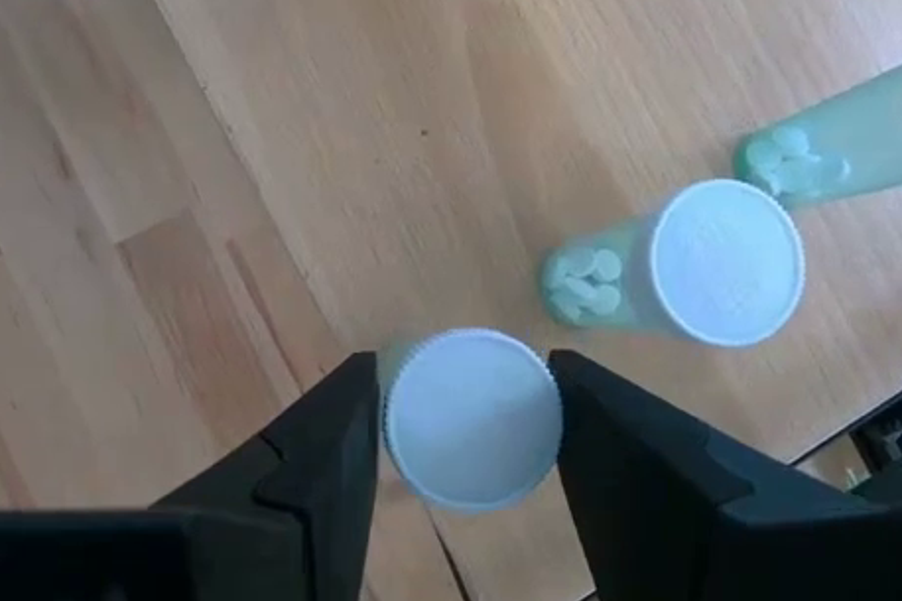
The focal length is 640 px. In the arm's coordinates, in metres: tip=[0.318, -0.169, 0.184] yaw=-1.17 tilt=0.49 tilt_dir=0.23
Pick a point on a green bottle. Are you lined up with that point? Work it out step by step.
Green bottle: at (473, 420)
Spot straight below the gripper: (474, 374)
Error right in the picture ≈ -0.003 m
Error up in the picture ≈ -0.005 m
Picture right, in the arm's axes = (cos(yaw), sin(yaw)) = (cos(-1.17), sin(-1.17)) = (0.390, -0.921)
Picture up, in the arm's axes = (-sin(yaw), cos(yaw)) = (0.921, 0.390)
Move = error right × picture right + error up × picture up = -0.003 × (0.390, -0.921) + (-0.005) × (0.921, 0.390) = (-0.006, 0.001) m
New position = tip + move = (0.318, -0.169) + (-0.006, 0.001) = (0.312, -0.168) m
Distance to move = √((-0.006)² + 0.001²) = 0.006 m
Lined up (within 0.02 m)? 0.006 < 0.02, so yes
